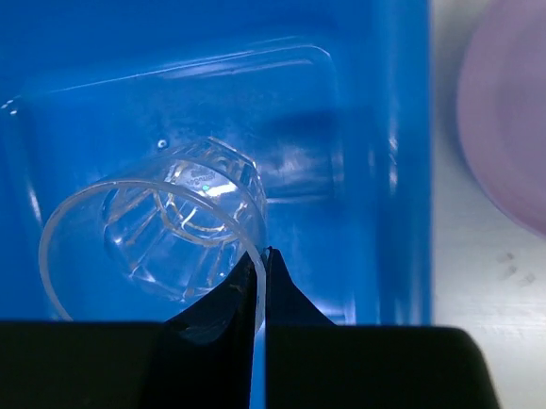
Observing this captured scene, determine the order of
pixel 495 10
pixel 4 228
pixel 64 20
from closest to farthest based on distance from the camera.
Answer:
pixel 64 20 → pixel 495 10 → pixel 4 228

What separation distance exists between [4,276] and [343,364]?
38.2 centimetres

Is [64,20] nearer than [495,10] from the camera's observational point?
Yes

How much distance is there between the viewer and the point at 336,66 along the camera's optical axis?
0.260 metres

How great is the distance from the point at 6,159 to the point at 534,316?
45.6 cm

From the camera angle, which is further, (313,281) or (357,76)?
(313,281)

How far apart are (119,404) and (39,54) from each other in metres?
0.301

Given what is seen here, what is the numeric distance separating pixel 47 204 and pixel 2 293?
0.282 ft

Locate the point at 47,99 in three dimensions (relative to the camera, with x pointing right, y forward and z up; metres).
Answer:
(-0.196, 0.323, 0.092)

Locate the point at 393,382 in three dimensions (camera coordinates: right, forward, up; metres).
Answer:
(0.010, 0.030, -0.015)

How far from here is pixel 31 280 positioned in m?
0.345

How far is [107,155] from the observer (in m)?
0.322

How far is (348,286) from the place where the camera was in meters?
0.296

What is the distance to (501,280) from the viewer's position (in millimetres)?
269

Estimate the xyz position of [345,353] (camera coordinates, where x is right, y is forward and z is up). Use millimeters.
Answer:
(6, 32, -13)

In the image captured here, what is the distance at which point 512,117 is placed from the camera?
0.244 metres

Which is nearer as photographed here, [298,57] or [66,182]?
[298,57]

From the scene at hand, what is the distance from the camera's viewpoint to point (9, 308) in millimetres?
326

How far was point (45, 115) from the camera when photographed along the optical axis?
32.8 cm

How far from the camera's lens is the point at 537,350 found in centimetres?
27.3

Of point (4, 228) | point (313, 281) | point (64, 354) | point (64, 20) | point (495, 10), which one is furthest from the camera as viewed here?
point (4, 228)

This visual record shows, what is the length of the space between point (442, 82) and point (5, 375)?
278 millimetres

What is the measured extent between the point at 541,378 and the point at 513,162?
169 millimetres
